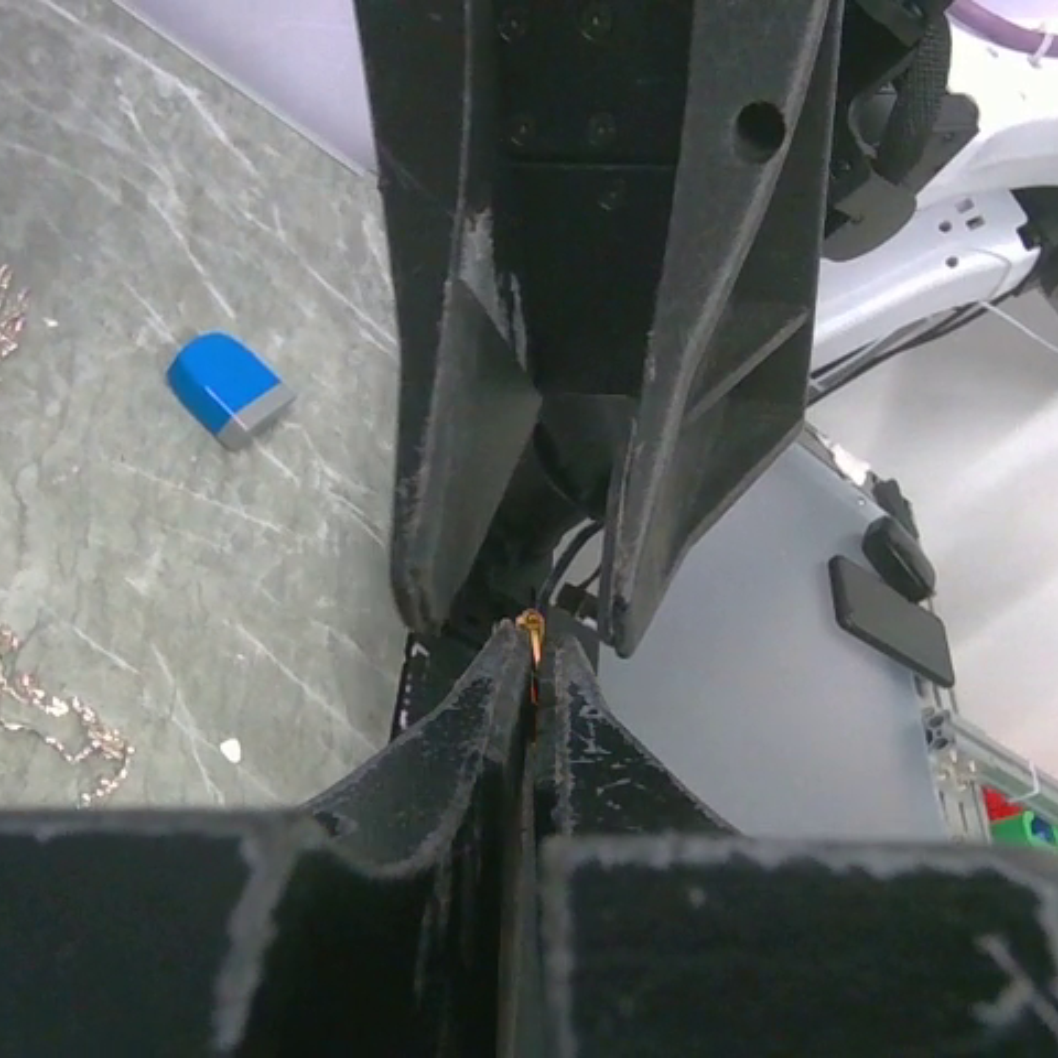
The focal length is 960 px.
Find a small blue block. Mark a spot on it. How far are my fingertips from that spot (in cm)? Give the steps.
Where the fingertips would meet: pixel (540, 647), depth ≈ 14.9 cm
Small blue block: pixel (225, 386), depth ≈ 46.5 cm
Forward = object depth − fingertip depth = 46.5 − 14.9 = 31.6 cm
Right of the fingertips ≈ -16.7 cm
Down from the fingertips ≈ -9.0 cm
Total distance = √(forward² + right² + down²) = √(31.6² + (-16.7)² + (-9.0)²) = 36.9 cm
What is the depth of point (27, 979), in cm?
3.1
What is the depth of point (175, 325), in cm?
49.0
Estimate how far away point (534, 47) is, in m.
0.157
